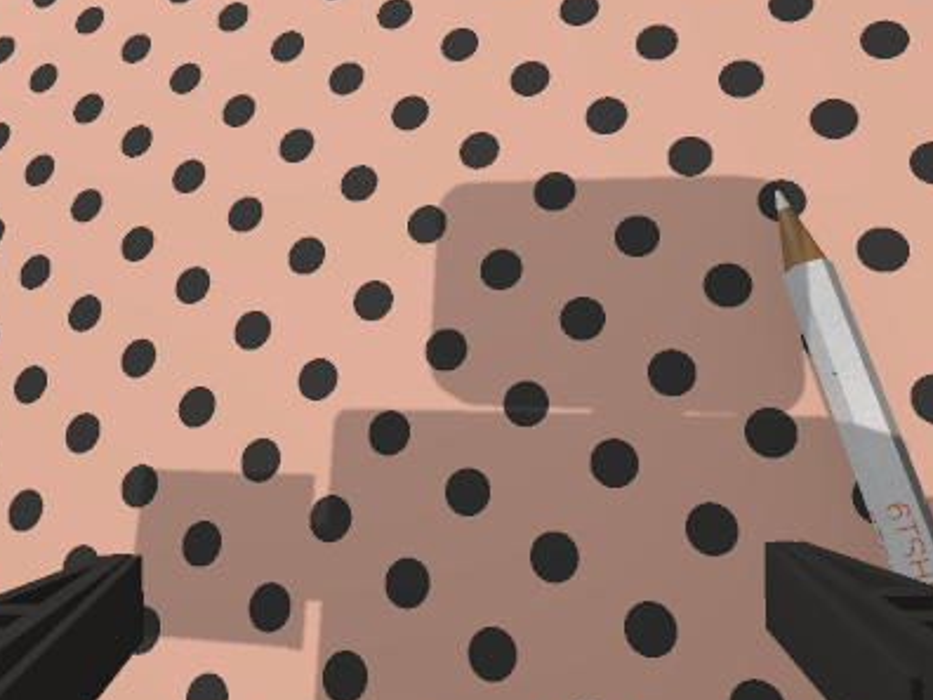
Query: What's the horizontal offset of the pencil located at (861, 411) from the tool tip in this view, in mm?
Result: Measured left/right from the fingertips, the pencil located at (861, 411) sits 69 millimeters to the right.
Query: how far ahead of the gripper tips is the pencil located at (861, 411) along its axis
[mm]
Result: The approach depth from the fingertips to the pencil located at (861, 411) is about 25 millimeters.
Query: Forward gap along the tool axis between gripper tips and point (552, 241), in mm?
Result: Moving straight along its axis, the tool tip reaches the level of point (552, 241) after 60 millimeters.
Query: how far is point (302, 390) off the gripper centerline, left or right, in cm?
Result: Seen from the wrist camera, point (302, 390) is offset from the fingertips by 3.2 centimeters to the left.
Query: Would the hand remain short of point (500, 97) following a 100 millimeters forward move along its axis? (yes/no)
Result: no
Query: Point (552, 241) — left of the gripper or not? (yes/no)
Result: no
